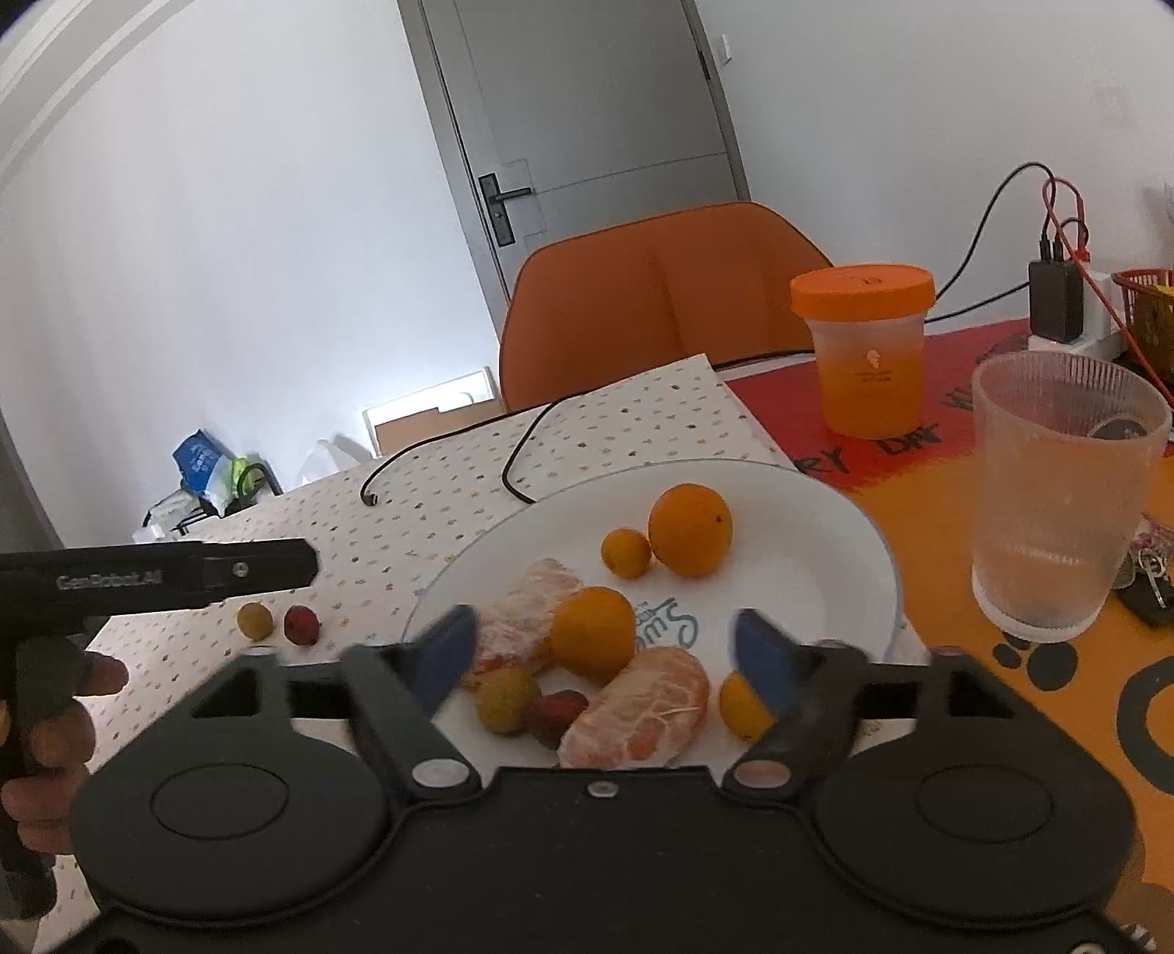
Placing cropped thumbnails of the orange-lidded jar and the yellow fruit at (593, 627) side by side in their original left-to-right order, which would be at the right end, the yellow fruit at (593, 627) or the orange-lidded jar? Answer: the orange-lidded jar
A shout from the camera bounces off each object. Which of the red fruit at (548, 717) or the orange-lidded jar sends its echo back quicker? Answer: the red fruit
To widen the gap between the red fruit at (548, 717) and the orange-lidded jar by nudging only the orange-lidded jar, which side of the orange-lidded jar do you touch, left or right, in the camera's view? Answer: left
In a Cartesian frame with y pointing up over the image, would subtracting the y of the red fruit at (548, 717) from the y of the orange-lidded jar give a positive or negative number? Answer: positive
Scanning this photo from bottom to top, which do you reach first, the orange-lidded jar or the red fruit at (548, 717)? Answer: the red fruit
